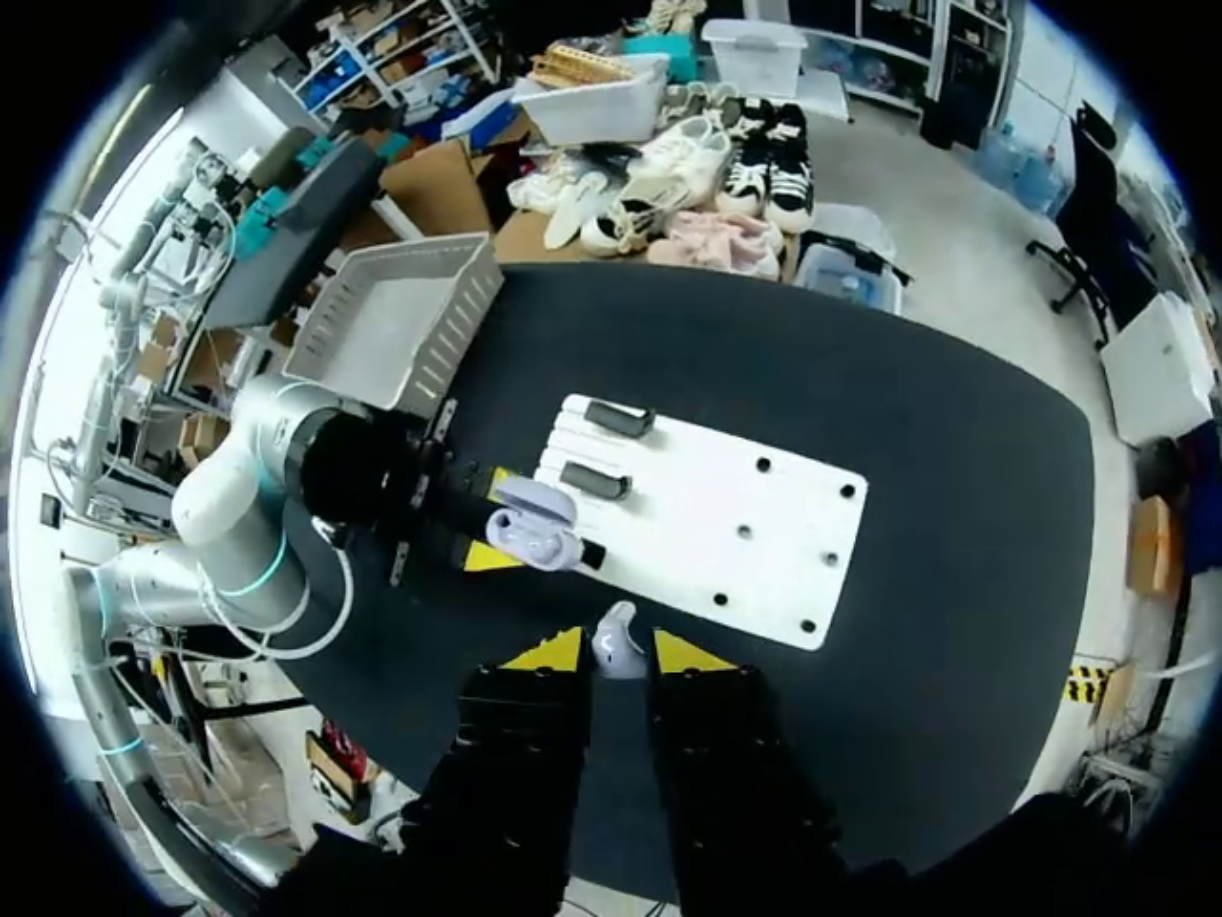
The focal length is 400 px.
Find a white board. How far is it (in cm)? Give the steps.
Position in the image: (732, 533)
Endpoints: (666, 603), (719, 432)
Span in the image = √((719 − 666)² + (603 − 432)²) = 179 px
Actual span ≈ 15.8 cm
Distance = focal length × actual span ÷ span in the image = 400 × 15.8 ÷ 179 = 35.3 cm
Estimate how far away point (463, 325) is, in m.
0.435
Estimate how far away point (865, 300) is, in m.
0.939
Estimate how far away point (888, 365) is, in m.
0.335
